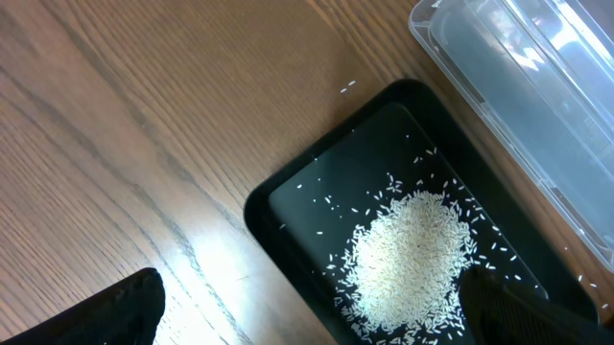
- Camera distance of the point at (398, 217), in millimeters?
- I'd estimate 289mm.
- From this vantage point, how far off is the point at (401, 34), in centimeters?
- Depth: 29.4cm.
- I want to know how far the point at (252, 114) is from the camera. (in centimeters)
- About 28.9cm from the camera.
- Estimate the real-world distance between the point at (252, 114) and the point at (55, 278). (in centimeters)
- Close to 23.4cm.
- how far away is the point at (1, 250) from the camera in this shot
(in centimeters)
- Its depth is about 28.0cm.
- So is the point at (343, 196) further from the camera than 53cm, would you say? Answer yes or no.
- no
